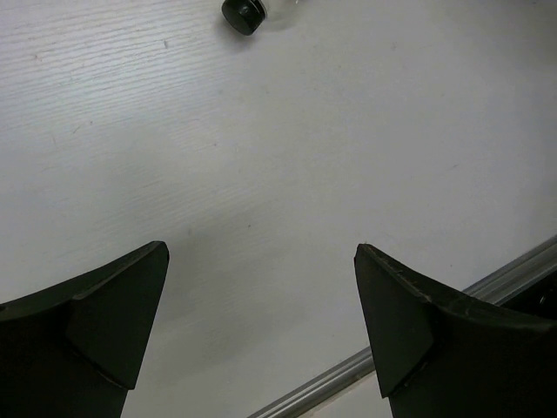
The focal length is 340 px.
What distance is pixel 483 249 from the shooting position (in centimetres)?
41.9

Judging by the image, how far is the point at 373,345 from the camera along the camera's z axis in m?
0.124

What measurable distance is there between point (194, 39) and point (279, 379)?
0.324m

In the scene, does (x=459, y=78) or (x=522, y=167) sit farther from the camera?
(x=522, y=167)

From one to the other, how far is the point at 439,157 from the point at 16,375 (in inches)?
15.57

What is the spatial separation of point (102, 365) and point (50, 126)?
213mm

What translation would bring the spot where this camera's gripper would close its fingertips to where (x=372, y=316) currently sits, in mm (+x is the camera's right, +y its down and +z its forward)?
(42, 22, -24)

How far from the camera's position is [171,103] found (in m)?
0.269

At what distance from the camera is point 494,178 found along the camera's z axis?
0.405 m

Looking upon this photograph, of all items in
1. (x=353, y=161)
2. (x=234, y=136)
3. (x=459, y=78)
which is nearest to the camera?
(x=234, y=136)

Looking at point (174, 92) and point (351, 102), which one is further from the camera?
point (351, 102)

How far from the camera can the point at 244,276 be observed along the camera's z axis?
315mm

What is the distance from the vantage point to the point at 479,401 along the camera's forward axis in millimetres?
65

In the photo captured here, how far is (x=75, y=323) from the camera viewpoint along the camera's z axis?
82 millimetres

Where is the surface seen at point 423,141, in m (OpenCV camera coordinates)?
(0.160, -0.075, 0.360)

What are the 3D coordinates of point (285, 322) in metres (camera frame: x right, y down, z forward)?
(0.013, 0.109, 0.338)

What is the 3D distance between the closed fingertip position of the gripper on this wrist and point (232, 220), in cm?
15.6

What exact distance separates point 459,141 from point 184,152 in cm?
29.7

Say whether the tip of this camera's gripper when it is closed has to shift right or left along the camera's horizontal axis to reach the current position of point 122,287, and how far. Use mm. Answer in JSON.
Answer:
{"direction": "left", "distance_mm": 42}

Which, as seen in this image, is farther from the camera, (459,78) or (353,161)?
(459,78)

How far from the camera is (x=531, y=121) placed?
0.411 m

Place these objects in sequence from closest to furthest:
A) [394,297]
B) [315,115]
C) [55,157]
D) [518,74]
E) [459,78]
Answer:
[394,297]
[55,157]
[315,115]
[459,78]
[518,74]

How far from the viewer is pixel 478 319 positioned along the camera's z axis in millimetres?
68

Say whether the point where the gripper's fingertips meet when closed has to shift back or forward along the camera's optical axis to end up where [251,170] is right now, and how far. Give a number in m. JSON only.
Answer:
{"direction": "forward", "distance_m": 0.151}

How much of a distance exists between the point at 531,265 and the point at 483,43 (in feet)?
0.957

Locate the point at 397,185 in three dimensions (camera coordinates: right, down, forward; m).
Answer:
(0.131, -0.029, 0.357)

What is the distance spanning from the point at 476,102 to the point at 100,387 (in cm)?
43.0
